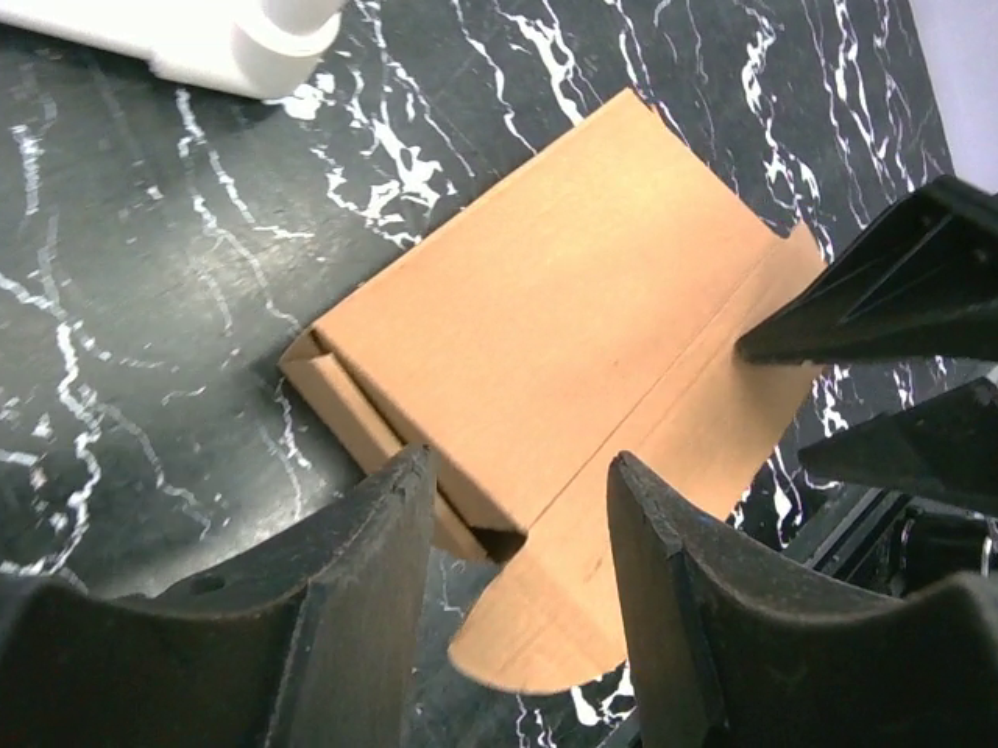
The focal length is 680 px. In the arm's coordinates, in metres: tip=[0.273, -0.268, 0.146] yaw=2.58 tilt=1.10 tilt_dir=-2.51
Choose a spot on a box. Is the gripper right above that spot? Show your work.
Box: pixel (529, 349)
Spot straight below the gripper: (323, 455)
Error right in the image ~ 0.045 m
Error up in the image ~ 0.035 m
Image right, in the arm's axes = (cos(yaw), sin(yaw)) = (cos(2.58), sin(2.58)) = (-0.846, 0.533)
Image up, in the arm's axes = (-sin(yaw), cos(yaw)) = (-0.533, -0.846)
Move = error right * image right + error up * image up = 0.045 * (-0.846, 0.533) + 0.035 * (-0.533, -0.846) = (-0.057, -0.006) m
Target = tip + move = (0.273, -0.268) + (-0.057, -0.006) = (0.216, -0.274) m
Length of the move = sqrt((-0.057)**2 + (-0.006)**2) = 0.057 m
Lined up (within 0.02 m)? 0.057 >= 0.02, so no
